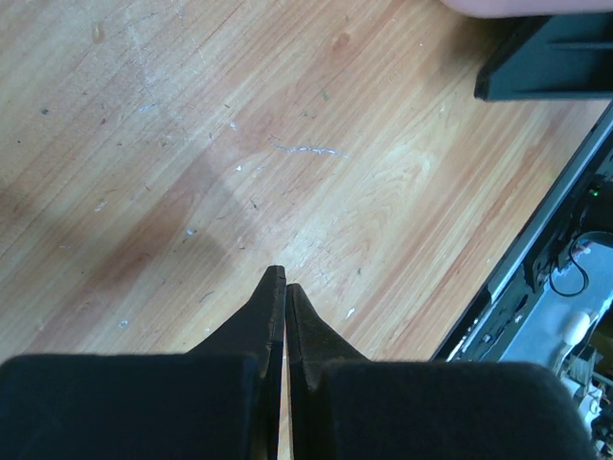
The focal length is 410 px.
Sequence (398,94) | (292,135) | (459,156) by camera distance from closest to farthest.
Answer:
(292,135)
(398,94)
(459,156)

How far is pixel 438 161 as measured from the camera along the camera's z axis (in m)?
0.240

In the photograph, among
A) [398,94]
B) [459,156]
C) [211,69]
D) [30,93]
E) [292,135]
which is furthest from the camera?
[459,156]

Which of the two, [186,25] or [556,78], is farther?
[556,78]

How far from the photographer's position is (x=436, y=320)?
1.053 feet

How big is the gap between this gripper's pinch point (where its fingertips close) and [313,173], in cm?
5.4

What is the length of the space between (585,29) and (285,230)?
0.553ft

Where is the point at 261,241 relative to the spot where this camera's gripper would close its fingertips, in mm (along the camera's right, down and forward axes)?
(-12, -16, 23)

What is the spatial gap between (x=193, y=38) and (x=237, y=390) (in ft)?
0.374

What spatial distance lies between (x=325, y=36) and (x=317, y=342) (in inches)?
4.66

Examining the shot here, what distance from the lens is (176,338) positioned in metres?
0.161

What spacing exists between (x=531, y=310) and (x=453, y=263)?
227mm

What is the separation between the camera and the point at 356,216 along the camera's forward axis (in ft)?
0.683

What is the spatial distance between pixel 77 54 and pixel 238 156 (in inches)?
2.37

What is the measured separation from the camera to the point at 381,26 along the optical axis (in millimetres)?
173

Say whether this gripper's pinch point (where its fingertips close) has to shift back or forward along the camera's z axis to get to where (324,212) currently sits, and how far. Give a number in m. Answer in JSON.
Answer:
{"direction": "forward", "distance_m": 0.042}

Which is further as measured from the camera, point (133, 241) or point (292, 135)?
point (292, 135)

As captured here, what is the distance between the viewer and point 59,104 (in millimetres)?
106

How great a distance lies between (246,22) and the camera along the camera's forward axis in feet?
0.437

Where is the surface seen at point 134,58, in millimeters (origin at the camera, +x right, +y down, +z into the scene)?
(-49, -48, 115)

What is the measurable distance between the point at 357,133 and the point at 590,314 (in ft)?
2.025

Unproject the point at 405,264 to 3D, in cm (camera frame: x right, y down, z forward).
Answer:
(6.1, 2.2, 25.9)

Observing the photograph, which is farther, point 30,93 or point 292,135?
point 292,135

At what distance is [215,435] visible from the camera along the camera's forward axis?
0.123 feet

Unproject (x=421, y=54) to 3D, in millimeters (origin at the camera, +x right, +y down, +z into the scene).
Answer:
(54, -82, 196)

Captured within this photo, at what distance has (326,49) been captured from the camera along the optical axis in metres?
0.158

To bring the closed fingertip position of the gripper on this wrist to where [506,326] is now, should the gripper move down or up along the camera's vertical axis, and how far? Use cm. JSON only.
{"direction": "down", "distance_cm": 7.9}
